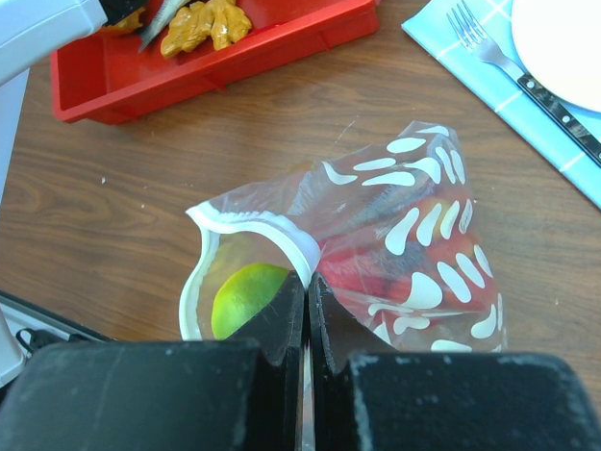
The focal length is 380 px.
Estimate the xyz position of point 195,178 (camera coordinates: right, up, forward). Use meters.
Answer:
(-0.139, 0.062, 0.507)

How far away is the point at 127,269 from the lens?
21.24 inches

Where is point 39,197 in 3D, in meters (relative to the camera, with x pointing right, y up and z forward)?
(-0.424, 0.045, 0.621)

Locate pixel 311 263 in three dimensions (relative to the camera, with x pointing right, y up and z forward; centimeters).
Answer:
(0.4, -1.4, 13.9)

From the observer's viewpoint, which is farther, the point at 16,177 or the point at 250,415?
the point at 16,177

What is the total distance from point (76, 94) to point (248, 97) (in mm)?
245

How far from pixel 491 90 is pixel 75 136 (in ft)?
1.94

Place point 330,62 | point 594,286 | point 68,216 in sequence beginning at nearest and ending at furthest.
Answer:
point 594,286 → point 330,62 → point 68,216

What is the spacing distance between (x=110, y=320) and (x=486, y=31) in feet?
1.95

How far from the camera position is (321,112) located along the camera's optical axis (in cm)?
44.7

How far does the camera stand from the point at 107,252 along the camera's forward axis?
55.6 cm

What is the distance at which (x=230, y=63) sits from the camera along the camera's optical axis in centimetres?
42.3

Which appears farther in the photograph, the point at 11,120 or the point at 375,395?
the point at 11,120

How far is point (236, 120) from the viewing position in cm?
49.1

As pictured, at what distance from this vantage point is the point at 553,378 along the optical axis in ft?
0.10

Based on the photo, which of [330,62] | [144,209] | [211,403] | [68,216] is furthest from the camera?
[68,216]

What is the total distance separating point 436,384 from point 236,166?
472 mm

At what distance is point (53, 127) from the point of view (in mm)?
621

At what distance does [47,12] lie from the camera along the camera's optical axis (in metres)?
0.29

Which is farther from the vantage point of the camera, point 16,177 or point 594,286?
point 16,177

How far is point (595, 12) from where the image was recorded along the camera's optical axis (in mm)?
342

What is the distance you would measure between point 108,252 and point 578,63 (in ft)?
2.00

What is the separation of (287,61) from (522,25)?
0.25 meters
